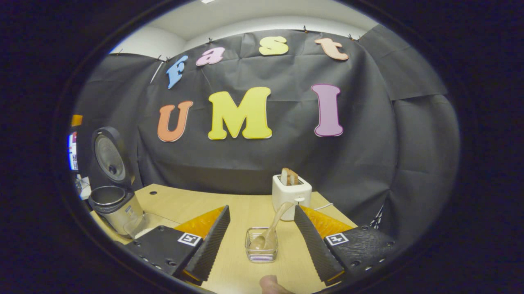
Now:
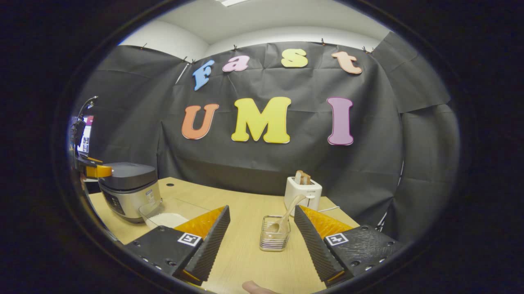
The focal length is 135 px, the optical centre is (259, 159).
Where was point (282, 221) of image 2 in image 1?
[269, 233]
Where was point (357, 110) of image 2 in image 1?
[345, 98]
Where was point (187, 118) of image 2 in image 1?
[162, 119]
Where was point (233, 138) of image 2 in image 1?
[210, 136]
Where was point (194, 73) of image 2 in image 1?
[167, 71]
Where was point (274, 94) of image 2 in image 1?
[252, 85]
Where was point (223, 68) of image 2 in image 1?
[197, 62]
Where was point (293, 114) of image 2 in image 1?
[274, 105]
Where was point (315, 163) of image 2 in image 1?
[302, 158]
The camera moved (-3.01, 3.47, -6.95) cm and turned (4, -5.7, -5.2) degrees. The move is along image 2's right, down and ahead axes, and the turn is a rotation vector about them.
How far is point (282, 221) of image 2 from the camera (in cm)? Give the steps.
Match in image 1: (269, 233)
Lens distortion: too large to triangulate
Estimated depth ~ 31.7 cm
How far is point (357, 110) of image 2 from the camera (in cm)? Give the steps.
Match in image 1: (345, 98)
Lens distortion: too large to triangulate
Estimated depth ~ 57.3 cm
